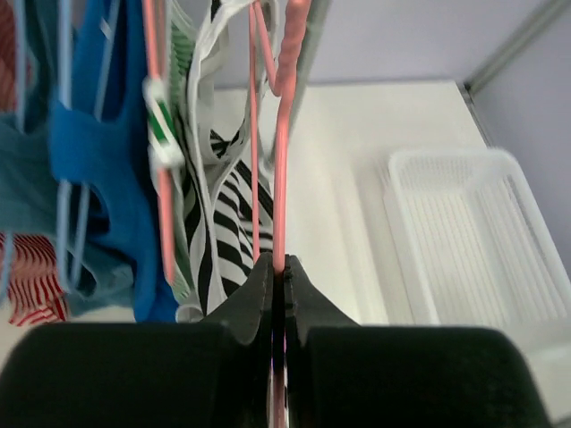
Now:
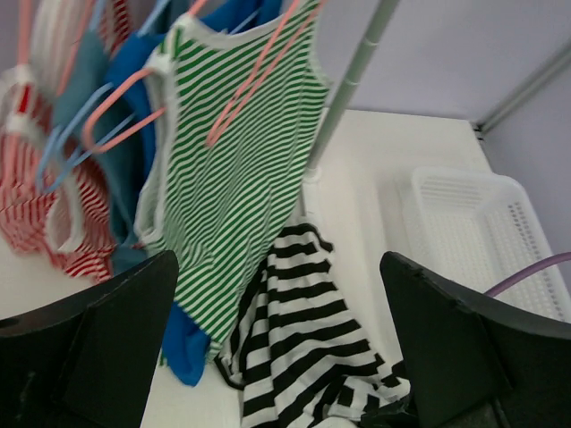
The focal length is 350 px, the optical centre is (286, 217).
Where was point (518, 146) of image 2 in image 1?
[510, 107]
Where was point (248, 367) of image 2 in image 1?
hidden
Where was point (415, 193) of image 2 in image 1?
[393, 182]
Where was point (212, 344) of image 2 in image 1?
hidden
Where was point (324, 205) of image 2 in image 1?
[295, 202]
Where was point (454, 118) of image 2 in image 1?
[438, 80]
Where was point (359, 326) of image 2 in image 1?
hidden
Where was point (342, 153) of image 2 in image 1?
[313, 138]
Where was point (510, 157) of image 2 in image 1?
[502, 119]
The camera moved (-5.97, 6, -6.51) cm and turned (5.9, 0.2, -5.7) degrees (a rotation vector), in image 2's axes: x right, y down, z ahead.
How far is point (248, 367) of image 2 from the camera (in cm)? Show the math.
Match in image 1: hidden, so can't triangulate
Depth by eye ≈ 47.5 cm
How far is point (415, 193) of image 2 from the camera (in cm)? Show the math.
Match in image 1: (393, 182)
Lens distortion: small
Corrected for the turn = (393, 182) rotated by (-5.9, -0.2, 5.7) degrees = (392, 229)
Parallax in y = 229 − 193 = 36 px
Pixels from centre = 229 − 217 = 12 px
Depth = (focal length × move down − pixels from centre × move ahead) ÷ parallax = (350 × 6 − 12 × (-6.51)) ÷ 36 = (2100 − (-78.12)) ÷ 36 = 2178.12 ÷ 36 = 60.5 cm
